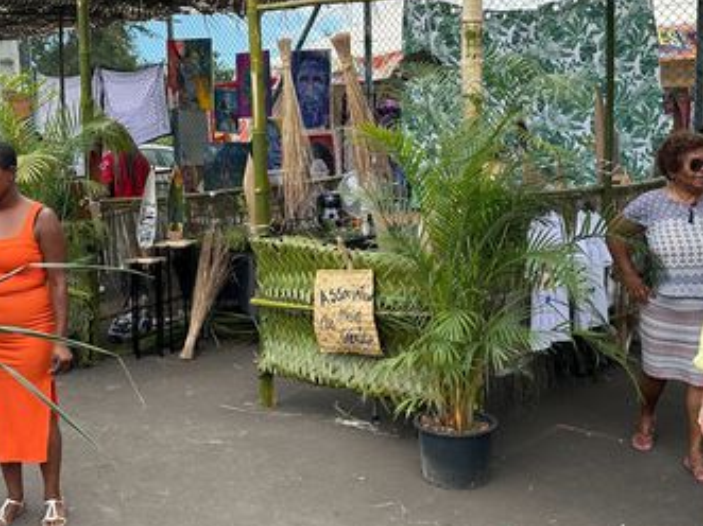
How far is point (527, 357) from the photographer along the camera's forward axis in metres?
4.42

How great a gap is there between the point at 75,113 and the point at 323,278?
21.5 feet

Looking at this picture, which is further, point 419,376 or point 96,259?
point 96,259

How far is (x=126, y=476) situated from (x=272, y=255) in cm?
145

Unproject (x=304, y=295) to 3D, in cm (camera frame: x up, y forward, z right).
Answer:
(-18, 485, -26)

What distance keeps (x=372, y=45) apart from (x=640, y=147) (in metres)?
3.31

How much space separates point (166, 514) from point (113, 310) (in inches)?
168

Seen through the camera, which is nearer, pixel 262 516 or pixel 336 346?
pixel 262 516

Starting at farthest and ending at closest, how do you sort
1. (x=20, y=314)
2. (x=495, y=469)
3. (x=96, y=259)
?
(x=96, y=259), (x=495, y=469), (x=20, y=314)

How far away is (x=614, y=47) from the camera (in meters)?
6.24

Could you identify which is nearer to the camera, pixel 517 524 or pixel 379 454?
pixel 517 524

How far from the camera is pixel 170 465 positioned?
4.47 metres

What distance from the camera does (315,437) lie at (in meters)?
4.81

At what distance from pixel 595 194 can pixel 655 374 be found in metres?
1.62

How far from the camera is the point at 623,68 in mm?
6261

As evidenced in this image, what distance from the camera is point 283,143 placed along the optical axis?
6.05m

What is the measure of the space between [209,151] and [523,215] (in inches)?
238

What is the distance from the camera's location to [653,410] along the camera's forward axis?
4516mm

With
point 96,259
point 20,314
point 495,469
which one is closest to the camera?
point 20,314

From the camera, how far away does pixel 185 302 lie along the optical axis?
7178 millimetres

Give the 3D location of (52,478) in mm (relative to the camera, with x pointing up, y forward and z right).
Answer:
(-937, 3818, -1304)

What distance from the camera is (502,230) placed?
13.0 ft

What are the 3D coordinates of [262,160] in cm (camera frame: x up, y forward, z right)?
(64, 536, -55)
